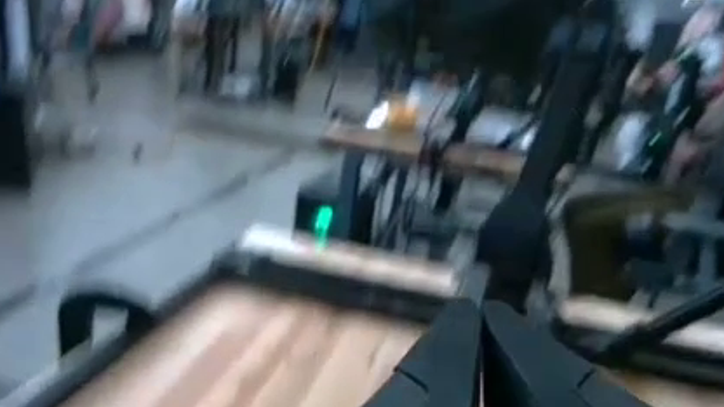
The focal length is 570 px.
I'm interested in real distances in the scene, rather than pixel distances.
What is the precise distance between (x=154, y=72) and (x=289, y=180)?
97.18 inches

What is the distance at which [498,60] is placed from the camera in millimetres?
338

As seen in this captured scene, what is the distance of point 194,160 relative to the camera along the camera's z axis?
428.2cm

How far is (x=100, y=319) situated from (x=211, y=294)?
135 mm

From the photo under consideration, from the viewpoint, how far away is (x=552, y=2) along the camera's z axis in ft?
1.119

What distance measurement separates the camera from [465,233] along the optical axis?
2643 millimetres

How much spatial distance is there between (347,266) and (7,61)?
412.1 centimetres

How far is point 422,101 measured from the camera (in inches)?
90.55

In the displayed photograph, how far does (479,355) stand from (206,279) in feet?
2.279

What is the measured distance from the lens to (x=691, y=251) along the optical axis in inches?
70.68

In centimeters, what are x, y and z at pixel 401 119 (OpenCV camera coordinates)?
(14.7, -30.4, 206.2)

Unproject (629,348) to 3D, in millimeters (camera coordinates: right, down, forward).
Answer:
(319, 174, 631)

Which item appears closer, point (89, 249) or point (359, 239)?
point (359, 239)

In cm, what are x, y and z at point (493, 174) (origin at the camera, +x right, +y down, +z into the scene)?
(39.3, -8.5, 165.1)

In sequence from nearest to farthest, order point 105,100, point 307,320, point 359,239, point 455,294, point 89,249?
point 307,320 → point 455,294 → point 359,239 → point 89,249 → point 105,100

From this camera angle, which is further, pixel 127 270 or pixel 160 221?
pixel 160 221

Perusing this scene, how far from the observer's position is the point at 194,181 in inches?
151.71

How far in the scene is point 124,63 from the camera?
5699 mm

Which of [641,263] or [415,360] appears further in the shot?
[641,263]

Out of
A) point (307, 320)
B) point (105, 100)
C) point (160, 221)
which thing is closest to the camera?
point (307, 320)

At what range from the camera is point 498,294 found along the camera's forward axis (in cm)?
66.7

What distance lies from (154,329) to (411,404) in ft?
2.027

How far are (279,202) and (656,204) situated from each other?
7.660 feet
